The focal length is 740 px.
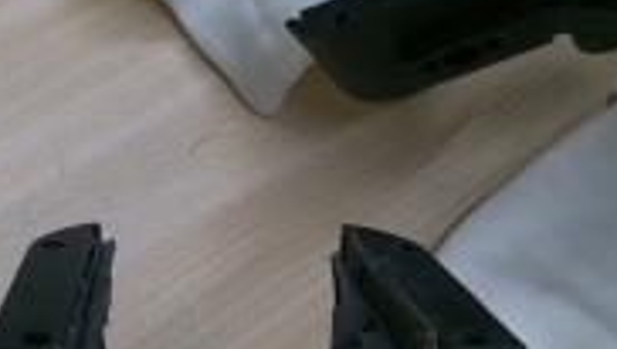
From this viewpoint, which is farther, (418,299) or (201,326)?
(201,326)

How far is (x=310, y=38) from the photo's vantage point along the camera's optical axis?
5.62 inches

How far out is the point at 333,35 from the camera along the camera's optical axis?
140 mm

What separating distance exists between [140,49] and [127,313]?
6.5 centimetres

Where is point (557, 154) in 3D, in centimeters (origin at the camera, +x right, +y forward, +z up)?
(5.9, 19.5, 0.4)

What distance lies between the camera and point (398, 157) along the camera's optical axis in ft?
0.58

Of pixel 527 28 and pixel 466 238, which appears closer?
pixel 527 28

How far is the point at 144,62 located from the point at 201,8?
0.058ft

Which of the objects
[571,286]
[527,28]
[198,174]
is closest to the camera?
[527,28]

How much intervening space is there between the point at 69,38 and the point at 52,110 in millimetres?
21

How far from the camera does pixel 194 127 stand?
0.528 ft

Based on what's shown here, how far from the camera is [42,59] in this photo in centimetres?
15.6

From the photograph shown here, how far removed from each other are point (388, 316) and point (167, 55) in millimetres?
101

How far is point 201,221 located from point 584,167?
100 millimetres

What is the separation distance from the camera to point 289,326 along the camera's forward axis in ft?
0.47

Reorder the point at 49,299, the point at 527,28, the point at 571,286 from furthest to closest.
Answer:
1. the point at 571,286
2. the point at 527,28
3. the point at 49,299

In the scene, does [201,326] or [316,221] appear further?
[316,221]

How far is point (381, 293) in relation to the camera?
91 mm

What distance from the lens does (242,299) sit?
0.466 ft

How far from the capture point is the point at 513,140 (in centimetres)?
19.5

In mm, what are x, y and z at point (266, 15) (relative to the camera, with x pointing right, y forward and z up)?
(-10, 160, 33)

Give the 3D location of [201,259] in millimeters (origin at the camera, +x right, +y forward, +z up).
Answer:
(-21, 144, -17)
